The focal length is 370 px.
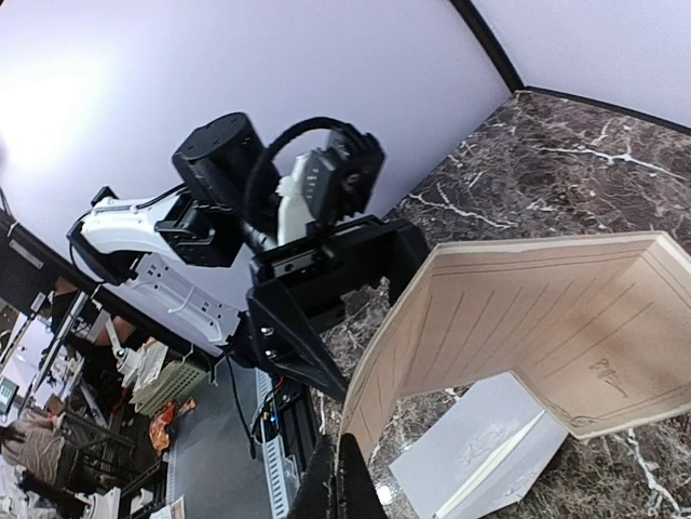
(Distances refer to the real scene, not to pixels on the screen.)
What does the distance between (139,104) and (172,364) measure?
2.022 feet

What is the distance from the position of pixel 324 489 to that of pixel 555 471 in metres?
0.338

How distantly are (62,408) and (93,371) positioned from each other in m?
0.544

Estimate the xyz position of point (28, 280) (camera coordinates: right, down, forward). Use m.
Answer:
(-0.787, 0.052, 0.723)

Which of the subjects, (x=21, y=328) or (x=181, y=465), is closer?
(x=181, y=465)

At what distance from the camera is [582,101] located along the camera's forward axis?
0.530m

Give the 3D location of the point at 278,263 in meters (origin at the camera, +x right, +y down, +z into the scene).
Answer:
(-0.036, 0.002, 0.229)

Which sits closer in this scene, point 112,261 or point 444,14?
point 112,261

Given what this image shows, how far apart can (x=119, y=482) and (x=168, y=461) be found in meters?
2.404

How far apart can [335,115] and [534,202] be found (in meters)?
0.410

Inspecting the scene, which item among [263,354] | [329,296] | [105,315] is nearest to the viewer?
[263,354]

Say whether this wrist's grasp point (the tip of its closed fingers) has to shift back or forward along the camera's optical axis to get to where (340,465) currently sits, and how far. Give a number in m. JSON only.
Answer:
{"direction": "back", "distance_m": 0.019}

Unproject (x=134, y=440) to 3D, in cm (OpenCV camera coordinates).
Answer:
(-191.8, 171.9, 289.0)

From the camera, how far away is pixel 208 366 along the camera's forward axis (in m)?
0.898

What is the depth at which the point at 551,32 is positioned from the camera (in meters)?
0.488

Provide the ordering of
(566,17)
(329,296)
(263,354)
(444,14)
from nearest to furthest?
(263,354) < (329,296) < (566,17) < (444,14)

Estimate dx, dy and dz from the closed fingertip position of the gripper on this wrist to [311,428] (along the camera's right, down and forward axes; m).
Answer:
(-0.038, 0.213, 0.449)

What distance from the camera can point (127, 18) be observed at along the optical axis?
0.506 meters

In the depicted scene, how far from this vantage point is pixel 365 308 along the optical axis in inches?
24.95

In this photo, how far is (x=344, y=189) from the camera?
0.194 m

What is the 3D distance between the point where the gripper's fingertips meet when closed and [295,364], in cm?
12.3

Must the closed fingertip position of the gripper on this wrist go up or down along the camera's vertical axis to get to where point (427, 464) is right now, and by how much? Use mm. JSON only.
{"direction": "down", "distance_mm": 185}

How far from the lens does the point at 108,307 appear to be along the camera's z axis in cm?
74.9

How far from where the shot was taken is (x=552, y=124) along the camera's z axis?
1.807 ft

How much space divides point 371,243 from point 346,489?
0.188 meters

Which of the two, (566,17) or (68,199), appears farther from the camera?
(68,199)

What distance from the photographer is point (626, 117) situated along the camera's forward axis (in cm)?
42.8
